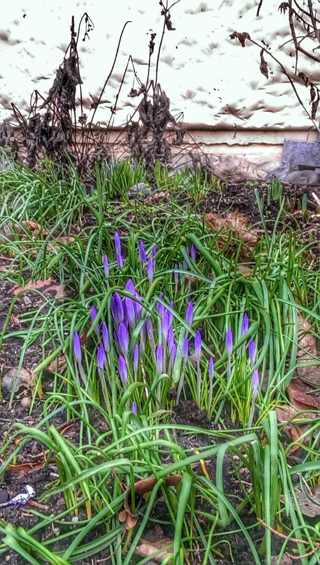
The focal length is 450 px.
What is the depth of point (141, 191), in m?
0.91
